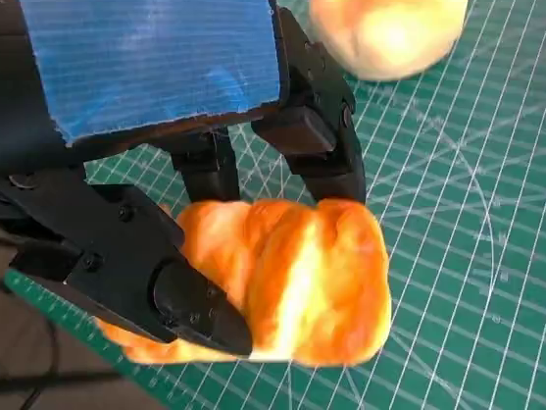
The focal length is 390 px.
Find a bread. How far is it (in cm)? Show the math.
Position in the image: (387, 3)
Edge pixels: (309, 10), (466, 10)
Size in pixels = 466 - 309 = 157 px
True size ≈ 7.5 cm
Distance from the camera = focal length × true size / size in pixels = 390 × 7.5 / 157 = 18.6 cm
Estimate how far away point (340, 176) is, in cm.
13.1
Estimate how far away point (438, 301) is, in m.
0.148
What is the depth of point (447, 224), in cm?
16.1
